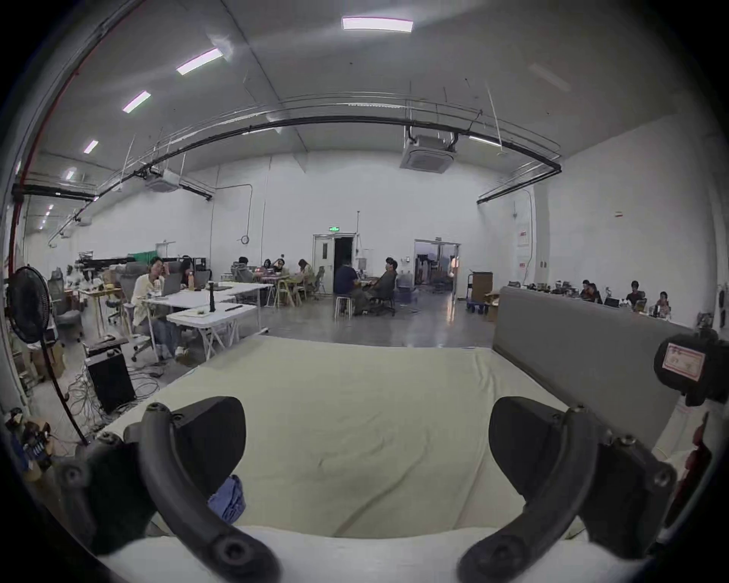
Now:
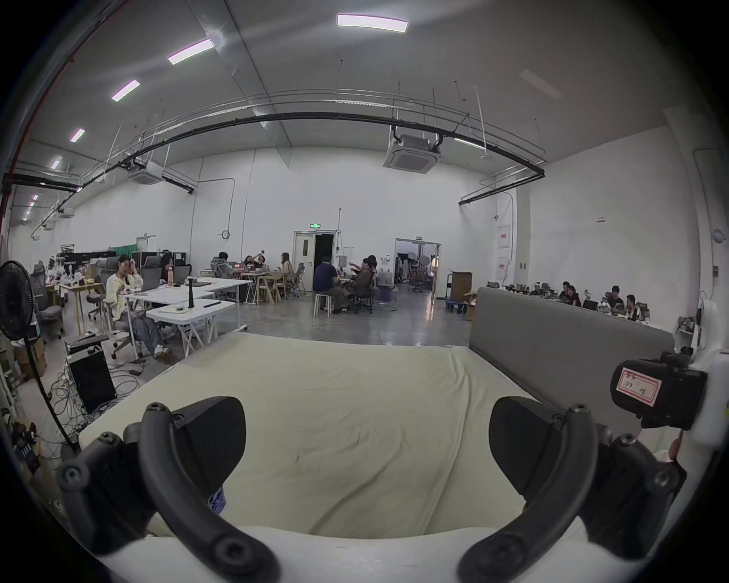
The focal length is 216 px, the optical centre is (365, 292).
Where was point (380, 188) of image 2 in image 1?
[398, 189]
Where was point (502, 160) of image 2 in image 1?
[518, 157]
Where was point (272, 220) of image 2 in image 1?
[291, 224]
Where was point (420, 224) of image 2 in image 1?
[438, 224]
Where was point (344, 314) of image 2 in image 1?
[365, 316]
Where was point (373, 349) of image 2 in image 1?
[394, 351]
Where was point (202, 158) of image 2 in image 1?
[219, 166]
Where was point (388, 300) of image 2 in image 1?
[409, 302]
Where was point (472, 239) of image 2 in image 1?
[492, 238]
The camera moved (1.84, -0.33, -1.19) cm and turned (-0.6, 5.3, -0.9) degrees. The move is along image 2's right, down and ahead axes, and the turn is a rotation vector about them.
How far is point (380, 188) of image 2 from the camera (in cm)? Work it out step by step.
In image 1: (398, 189)
Lens distortion: too large to triangulate
Depth by eye ≈ 696.5 cm
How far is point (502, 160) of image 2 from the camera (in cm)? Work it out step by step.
In image 1: (518, 157)
Lens distortion: too large to triangulate
Depth by eye ≈ 544.8 cm
